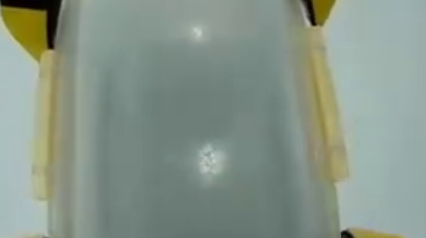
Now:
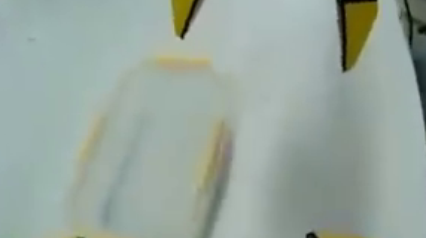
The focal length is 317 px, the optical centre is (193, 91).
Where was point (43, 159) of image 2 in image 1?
out of view
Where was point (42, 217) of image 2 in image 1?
out of view
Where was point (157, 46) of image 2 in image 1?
out of view
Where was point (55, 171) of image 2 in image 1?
out of view
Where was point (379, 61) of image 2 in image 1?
out of view
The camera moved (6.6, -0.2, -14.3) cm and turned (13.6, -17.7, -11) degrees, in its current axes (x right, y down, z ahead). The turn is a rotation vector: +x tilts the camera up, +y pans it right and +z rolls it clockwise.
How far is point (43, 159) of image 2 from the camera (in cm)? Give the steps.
Match in image 1: out of view, so can't triangulate
Depth by eye ≈ 35.2 cm
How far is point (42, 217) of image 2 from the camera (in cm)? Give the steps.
Match in image 1: out of view, so can't triangulate
Depth by eye ≈ 30.4 cm
